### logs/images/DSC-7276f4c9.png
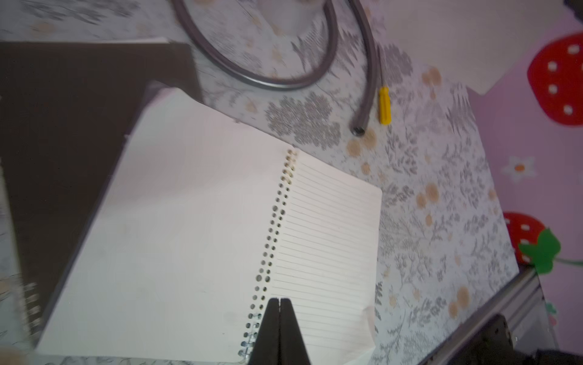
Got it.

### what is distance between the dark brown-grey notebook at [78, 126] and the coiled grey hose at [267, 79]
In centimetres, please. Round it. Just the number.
21

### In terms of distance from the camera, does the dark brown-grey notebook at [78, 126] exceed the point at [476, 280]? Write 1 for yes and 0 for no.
0

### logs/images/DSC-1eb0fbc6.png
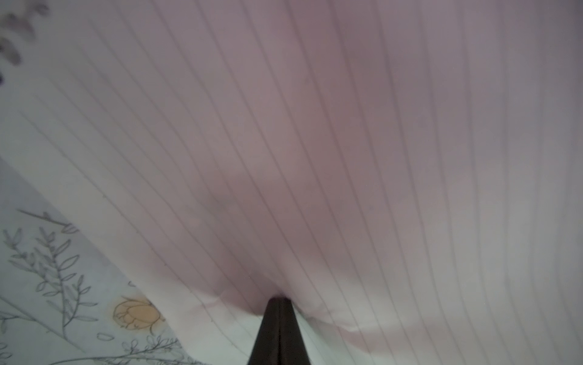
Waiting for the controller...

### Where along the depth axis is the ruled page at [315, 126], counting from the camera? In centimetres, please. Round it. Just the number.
6

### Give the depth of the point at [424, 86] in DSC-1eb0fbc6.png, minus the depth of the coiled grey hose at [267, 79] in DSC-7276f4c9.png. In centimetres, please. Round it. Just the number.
-22

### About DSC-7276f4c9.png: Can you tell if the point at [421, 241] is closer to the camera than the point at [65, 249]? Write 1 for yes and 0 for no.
0

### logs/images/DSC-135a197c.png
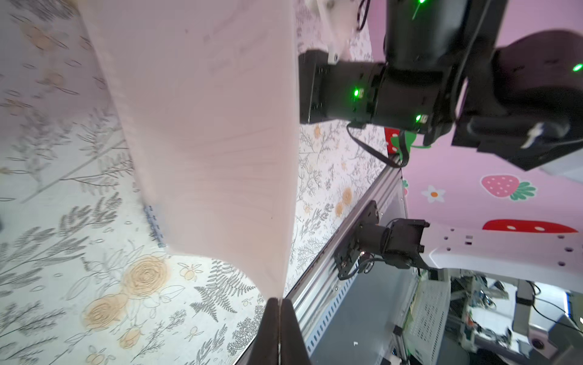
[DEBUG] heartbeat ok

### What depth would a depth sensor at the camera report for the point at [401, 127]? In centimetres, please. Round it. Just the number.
19

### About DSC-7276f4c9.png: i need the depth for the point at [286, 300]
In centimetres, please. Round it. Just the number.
9

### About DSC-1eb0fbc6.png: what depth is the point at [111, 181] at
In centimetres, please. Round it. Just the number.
7

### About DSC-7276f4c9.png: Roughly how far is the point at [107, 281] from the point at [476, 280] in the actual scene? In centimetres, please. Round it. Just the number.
61

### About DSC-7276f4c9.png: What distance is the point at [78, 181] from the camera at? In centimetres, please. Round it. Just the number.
20

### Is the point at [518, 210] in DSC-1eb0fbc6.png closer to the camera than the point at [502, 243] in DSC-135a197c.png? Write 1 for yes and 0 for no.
1

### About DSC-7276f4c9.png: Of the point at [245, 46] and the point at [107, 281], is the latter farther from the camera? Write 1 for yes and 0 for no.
0

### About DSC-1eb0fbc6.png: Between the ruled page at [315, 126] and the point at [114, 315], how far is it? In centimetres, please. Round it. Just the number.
11

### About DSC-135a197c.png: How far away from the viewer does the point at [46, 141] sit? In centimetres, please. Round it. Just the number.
16

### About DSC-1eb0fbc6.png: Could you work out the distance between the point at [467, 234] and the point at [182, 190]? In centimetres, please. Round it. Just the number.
10

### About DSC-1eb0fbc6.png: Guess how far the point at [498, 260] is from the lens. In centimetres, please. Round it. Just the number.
7

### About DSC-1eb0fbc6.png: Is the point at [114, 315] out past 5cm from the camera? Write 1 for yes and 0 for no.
1

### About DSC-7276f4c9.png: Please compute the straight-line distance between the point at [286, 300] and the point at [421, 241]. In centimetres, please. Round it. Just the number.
37

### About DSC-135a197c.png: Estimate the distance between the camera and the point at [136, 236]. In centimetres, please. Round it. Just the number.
20

